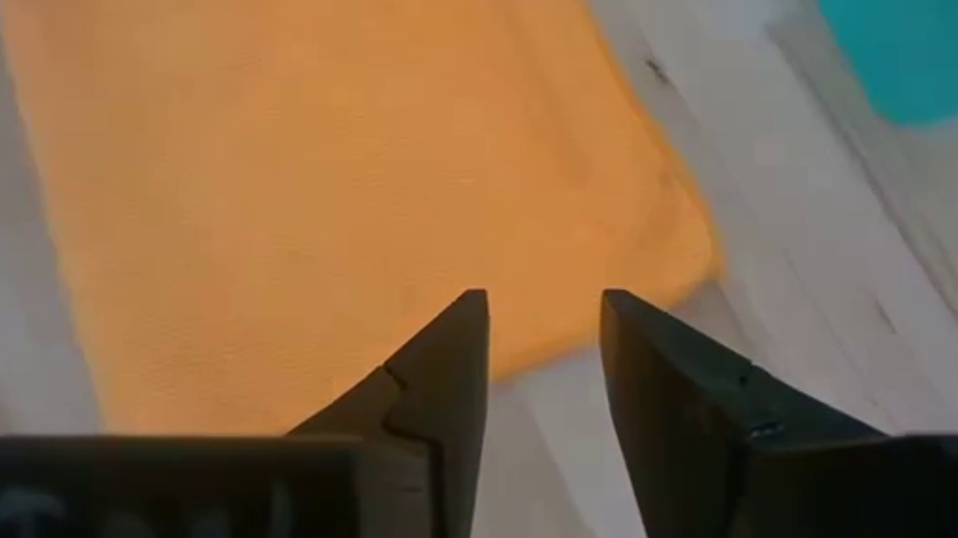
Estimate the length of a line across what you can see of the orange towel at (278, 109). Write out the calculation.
Real size ≈ 19.7 cm
Endpoints: (40, 169), (595, 30)
Size in pixels = √((595 − 40)² + (169 − 30)²) = 572 px
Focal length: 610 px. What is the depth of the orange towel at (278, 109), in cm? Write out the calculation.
Depth = focal length × real size / size in pixels = 610 × 19.7 / 572 = 21.0 cm
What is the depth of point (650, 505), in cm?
8.2
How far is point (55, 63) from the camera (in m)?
0.20
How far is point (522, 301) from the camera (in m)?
0.20
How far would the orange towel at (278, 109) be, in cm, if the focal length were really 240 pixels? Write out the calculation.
Depth = focal length × real size / size in pixels = 240 × 19.7 / 572 = 8.3 cm
